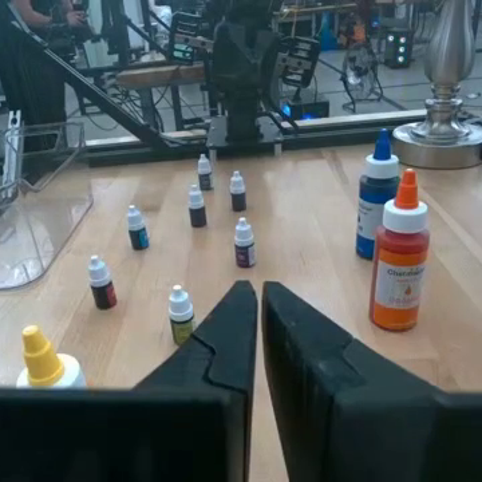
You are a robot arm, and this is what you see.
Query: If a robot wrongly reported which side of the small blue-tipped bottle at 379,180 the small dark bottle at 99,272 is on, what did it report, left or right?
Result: Right
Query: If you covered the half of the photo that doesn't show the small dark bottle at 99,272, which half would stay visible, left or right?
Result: Left
